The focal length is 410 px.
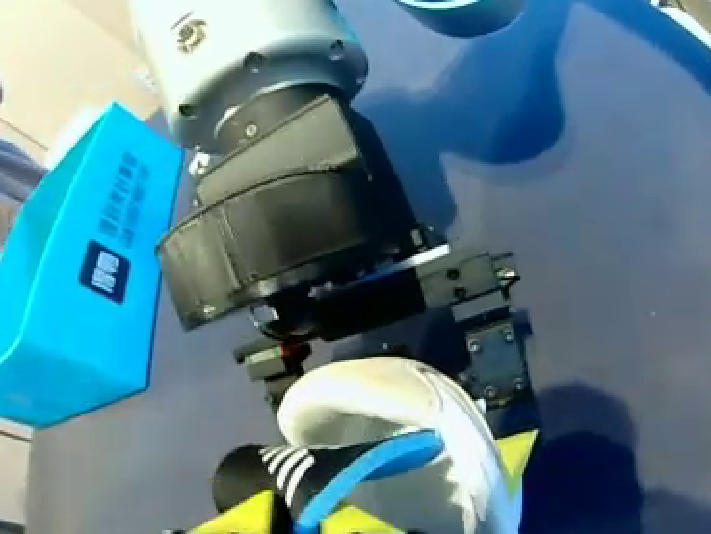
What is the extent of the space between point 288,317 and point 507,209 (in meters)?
0.17

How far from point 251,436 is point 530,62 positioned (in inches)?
15.66

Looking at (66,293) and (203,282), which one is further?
(66,293)

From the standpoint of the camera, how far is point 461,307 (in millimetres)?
146

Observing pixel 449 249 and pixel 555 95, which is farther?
pixel 555 95

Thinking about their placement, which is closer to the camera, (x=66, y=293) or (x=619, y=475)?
(x=619, y=475)

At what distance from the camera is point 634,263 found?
0.666ft

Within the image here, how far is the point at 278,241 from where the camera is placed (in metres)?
0.10

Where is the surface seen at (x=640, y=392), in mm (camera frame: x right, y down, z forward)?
(153, 56, 169)

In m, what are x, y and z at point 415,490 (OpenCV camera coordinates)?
(0.019, 0.063, 0.104)

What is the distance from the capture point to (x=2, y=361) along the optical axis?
10.01 inches

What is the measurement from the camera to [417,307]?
0.15 m

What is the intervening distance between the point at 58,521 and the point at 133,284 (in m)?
0.31

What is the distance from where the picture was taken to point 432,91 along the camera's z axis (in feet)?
1.17

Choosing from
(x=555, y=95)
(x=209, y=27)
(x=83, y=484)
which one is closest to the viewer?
(x=209, y=27)

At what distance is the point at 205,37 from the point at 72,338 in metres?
0.28

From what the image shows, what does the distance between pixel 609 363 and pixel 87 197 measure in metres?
0.47

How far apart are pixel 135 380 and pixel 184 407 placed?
71 mm

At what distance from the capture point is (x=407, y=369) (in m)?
0.12

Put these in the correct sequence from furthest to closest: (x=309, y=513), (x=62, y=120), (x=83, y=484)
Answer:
1. (x=62, y=120)
2. (x=83, y=484)
3. (x=309, y=513)

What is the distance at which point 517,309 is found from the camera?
0.742 ft

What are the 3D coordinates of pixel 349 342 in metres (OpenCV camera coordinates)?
(-0.004, 0.049, 0.266)

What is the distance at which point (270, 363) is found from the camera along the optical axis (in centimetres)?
18.5
